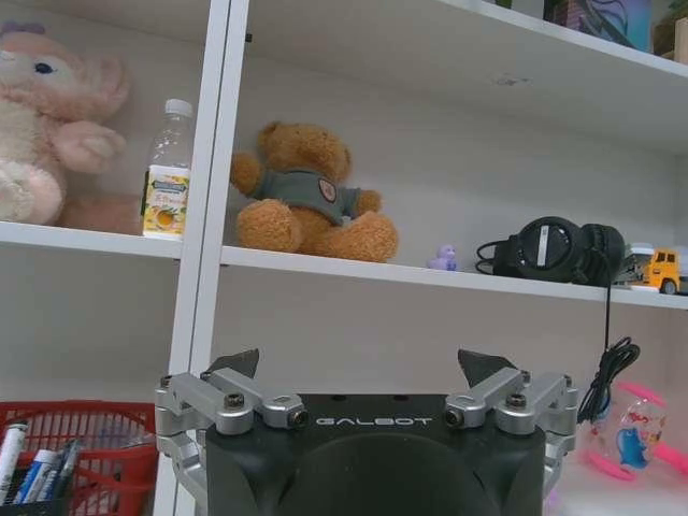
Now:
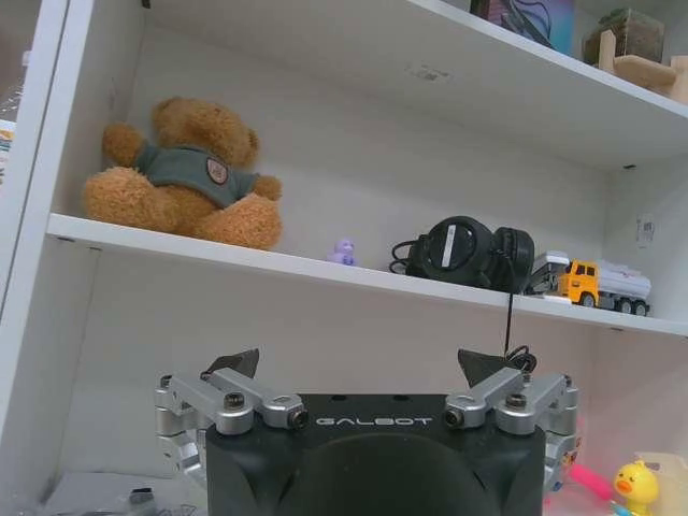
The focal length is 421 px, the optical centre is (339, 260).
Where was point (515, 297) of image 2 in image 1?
[611, 291]
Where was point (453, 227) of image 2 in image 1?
[546, 228]
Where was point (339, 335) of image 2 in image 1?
[430, 331]
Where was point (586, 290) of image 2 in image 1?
[667, 277]
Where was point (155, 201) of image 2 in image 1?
[295, 226]
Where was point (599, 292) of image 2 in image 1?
[680, 278]
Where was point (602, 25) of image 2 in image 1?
[674, 10]
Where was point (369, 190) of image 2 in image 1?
[450, 193]
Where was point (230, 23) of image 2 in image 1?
[324, 49]
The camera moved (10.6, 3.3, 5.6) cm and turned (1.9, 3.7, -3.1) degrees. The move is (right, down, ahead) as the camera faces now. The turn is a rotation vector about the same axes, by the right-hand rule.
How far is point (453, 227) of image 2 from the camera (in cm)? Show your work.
In image 1: (546, 228)
Lens distortion: small
Without the rotation = (546, 228) rotated by (-1.9, -3.7, 3.1) degrees = (514, 253)
Disparity in x = 514 − 453 = 61 px
Pixels from centre = 514 − 339 = 175 px
Depth = (focal length × move right − pixels from centre × move ahead) / disparity = (421 × 10.6 − 175 × 5.6) / 61 = (4462.6 − 980) / 61 = 3482.6 / 61 = 57.1 cm
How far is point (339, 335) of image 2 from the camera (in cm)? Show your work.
In image 1: (430, 331)
Lens distortion: small
Without the rotation = (430, 331) rotated by (-1.9, -3.7, 3.1) degrees = (398, 349)
Disparity in x = 398 − 339 = 59 px
Pixels from centre = 398 − 339 = 59 px
Depth = (focal length × move right − pixels from centre × move ahead) / disparity = (421 × 10.6 − 59 × 5.6) / 59 = (4462.6 − 330.4) / 59 = 4132.2 / 59 = 70.0 cm
